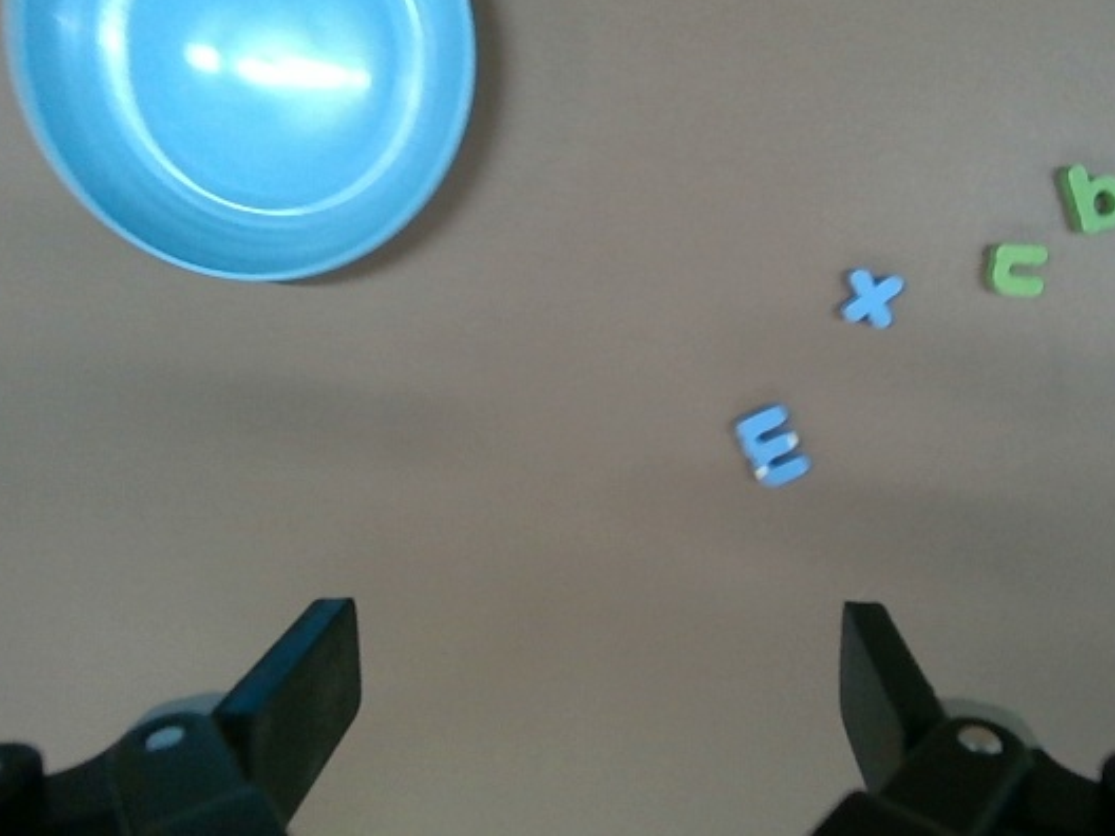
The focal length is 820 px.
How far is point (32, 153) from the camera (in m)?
0.378
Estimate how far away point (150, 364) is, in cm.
39.4
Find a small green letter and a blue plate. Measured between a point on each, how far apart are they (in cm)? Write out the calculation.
Small green letter: at (1097, 201), depth ≈ 38.1 cm
Blue plate: at (243, 28), depth ≈ 36.4 cm
Offset across the image ≈ 39.9 cm
Depth offset = 38.1 - 36.4 = 1.7 cm
Straight-line distance = √(offset across the image² + depth offset²) = √(39.9² + 1.7²) = 39.9 cm
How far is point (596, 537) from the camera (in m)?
0.407
